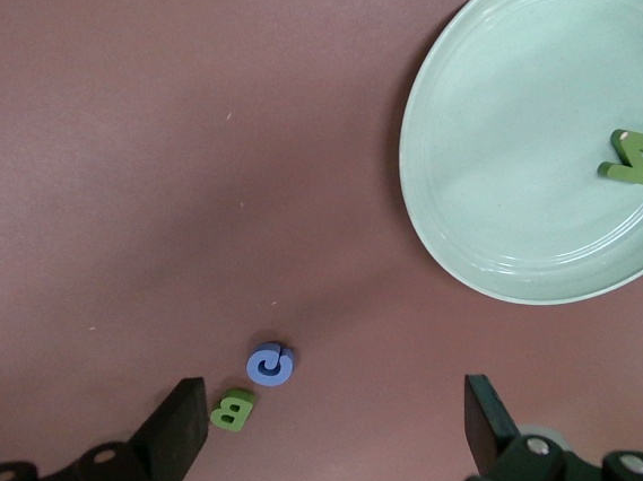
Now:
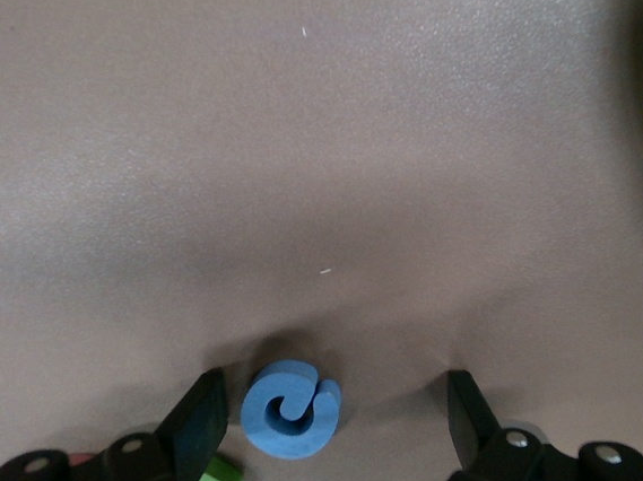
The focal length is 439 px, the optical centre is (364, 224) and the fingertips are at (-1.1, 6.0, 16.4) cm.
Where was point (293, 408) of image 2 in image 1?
[270, 364]
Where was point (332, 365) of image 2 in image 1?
[286, 341]
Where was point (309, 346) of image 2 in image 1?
[273, 334]
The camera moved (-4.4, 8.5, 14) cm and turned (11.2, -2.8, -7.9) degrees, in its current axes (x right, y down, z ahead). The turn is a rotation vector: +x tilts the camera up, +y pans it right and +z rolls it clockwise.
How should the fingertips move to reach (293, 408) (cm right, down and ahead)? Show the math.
In image 1: (270, 364)
Lens distortion: small
Without the rotation = (270, 364) rotated by (-11.2, 2.8, 7.9) degrees = (260, 449)
Shift in y = 449 - 408 = 41 px
Pixels from centre = 449 - 224 = 225 px
Depth = (focal length · move down - pixels from centre · move ahead) / shift = (439 · 8.5 - 225 · 14) / 41 = (3731.5 - 3150) / 41 = 581.5 / 41 = 14.2 cm
Right of the camera = (x - centre x) · depth / focal length = (293 - 364) · 14.2 / 439 = -2.3 cm
Down from the camera = (y - centre y) · depth / focal length = (408 - 224) · 14.2 / 439 = 6.0 cm
From the fingertips = (right, down, depth) - fingertips = (-2.3, 6.0, 14.2) - (-1.1, 6.0, 16.4) = (-1.2, 0.0, -2.2) cm
Is that point where the fingertips would close? yes
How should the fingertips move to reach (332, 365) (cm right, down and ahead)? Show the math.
In image 1: (286, 341)
Lens distortion: small
Without the rotation = (286, 341) rotated by (-11.2, 2.8, 7.9) degrees = (281, 426)
Shift in y = 426 - 365 = 61 px
Pixels from centre = 426 - 224 = 202 px
Depth = (focal length · move down - pixels from centre · move ahead) / shift = (439 · 8.5 - 202 · 14) / 61 = (3731.5 - 2828) / 61 = 903.5 / 61 = 14.8 cm
Right of the camera = (x - centre x) · depth / focal length = (332 - 364) · 14.8 / 439 = -1.1 cm
Down from the camera = (y - centre y) · depth / focal length = (365 - 224) · 14.8 / 439 = 4.8 cm
From the fingertips = (right, down, depth) - fingertips = (-1.1, 4.8, 14.8) - (-1.1, 6.0, 16.4) = (0.0, -1.2, -1.6) cm
Is that point where the fingertips would close? maybe
